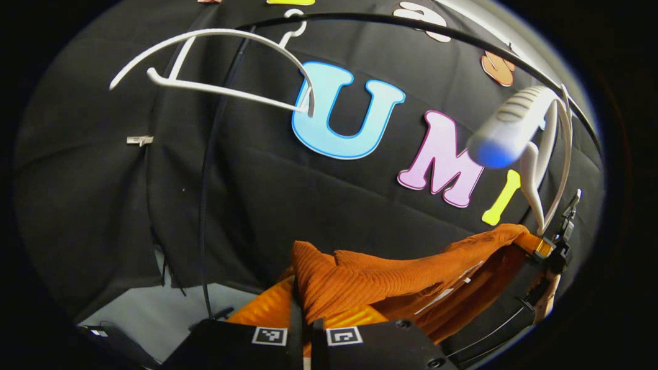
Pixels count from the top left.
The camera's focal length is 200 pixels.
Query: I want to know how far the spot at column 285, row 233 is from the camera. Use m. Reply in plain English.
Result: Along the camera's viewing axis, the spot at column 285, row 233 is 0.707 meters out.
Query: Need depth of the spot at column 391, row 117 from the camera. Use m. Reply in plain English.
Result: From where the picture was taken, the spot at column 391, row 117 is about 0.540 meters away.
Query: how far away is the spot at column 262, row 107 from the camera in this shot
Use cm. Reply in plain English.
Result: The z-distance from the camera to the spot at column 262, row 107 is 52.6 centimeters.
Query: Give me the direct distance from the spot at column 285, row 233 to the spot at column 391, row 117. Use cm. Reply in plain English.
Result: The distance of the spot at column 285, row 233 from the spot at column 391, row 117 is about 58.1 centimeters.
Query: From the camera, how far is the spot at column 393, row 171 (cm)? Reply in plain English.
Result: Looking through the camera, the spot at column 393, row 171 is about 60.4 centimeters away.
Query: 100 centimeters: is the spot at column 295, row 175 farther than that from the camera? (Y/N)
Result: N
